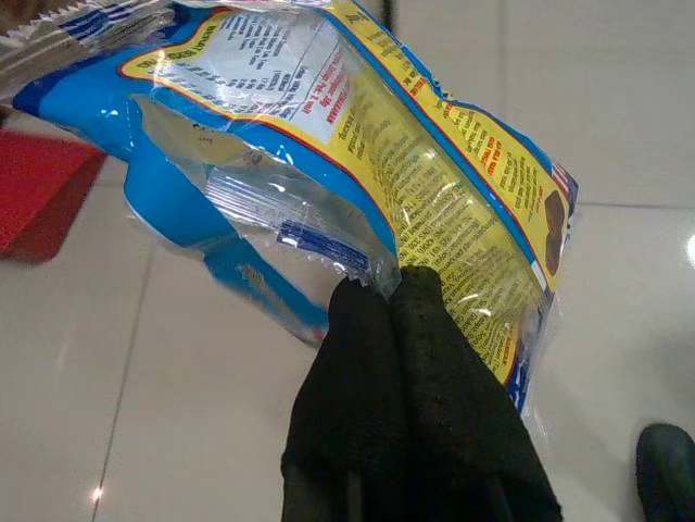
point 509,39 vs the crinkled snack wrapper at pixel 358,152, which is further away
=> Point 509,39.
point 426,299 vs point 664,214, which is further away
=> Point 664,214.
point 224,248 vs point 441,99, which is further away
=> Point 441,99.
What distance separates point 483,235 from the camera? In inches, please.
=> ~5 in.
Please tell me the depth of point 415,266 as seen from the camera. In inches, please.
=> ~4 in.
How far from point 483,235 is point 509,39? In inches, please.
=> ~31 in.
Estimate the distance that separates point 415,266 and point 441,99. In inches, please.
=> ~2 in.
